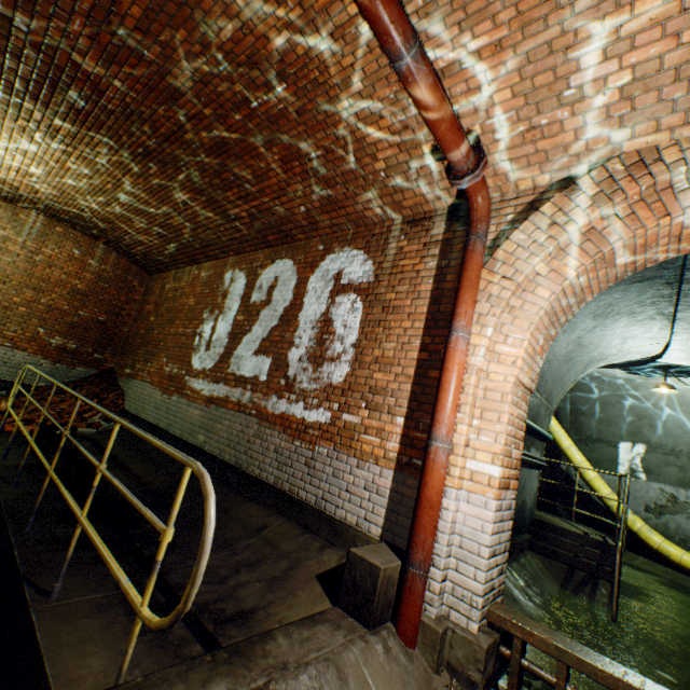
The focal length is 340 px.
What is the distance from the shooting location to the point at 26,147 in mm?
5516

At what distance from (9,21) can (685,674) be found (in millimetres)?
10201

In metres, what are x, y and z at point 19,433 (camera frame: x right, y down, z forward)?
(-6.16, 1.69, 6.54)

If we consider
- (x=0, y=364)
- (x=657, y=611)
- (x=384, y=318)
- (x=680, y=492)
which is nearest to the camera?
(x=384, y=318)

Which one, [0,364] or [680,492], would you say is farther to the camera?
[680,492]

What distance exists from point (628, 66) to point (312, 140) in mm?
2894

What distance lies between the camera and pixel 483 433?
3.15 m

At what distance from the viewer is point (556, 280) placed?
3141 mm

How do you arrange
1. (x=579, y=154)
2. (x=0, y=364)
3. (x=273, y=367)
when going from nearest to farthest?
1. (x=579, y=154)
2. (x=273, y=367)
3. (x=0, y=364)

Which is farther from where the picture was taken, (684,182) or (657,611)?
(657,611)

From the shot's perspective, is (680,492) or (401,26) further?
(680,492)

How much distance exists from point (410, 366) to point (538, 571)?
4604 millimetres

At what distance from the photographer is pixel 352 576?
281cm

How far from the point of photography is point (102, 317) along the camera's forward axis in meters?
9.62

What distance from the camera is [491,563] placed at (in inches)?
115

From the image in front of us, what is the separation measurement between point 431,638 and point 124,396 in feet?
28.5

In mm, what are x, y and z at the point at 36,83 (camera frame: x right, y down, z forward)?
(-3644, -3085, 4070)

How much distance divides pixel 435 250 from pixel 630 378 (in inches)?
335

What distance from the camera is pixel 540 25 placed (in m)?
2.46

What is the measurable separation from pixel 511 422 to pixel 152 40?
4.95 meters

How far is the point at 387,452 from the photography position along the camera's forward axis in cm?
363

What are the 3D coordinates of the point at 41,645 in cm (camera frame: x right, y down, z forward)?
(-183, 182, 209)

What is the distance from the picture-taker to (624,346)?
6.83m
